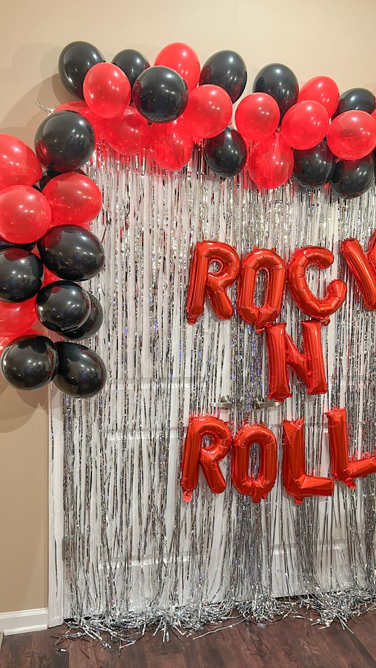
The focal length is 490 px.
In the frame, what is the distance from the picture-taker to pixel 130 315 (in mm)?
2004

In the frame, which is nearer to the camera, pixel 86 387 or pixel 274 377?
pixel 86 387

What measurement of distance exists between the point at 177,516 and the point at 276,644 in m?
0.65

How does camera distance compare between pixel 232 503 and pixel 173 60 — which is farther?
pixel 232 503

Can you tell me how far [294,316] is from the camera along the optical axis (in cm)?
216

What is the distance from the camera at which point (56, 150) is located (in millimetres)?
1534

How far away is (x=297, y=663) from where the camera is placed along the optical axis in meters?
1.92

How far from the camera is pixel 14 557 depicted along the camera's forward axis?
2.01 meters

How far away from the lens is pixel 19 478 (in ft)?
6.53

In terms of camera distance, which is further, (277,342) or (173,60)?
(277,342)

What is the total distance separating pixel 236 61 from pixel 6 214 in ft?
3.34

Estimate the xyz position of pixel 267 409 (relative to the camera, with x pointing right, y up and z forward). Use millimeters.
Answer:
(356, -337, 2180)

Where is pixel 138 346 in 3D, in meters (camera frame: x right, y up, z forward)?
(-0.20, -0.05, 2.02)

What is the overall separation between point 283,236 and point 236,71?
68 centimetres

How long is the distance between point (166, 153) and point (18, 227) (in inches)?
25.9

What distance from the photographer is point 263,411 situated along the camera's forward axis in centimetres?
218

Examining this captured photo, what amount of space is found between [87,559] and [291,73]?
212 centimetres

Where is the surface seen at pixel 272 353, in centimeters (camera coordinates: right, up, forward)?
(36, -8, 207)

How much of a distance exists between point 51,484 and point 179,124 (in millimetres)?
1500

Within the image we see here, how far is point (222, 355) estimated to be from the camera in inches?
82.9

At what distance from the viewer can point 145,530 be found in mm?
2094
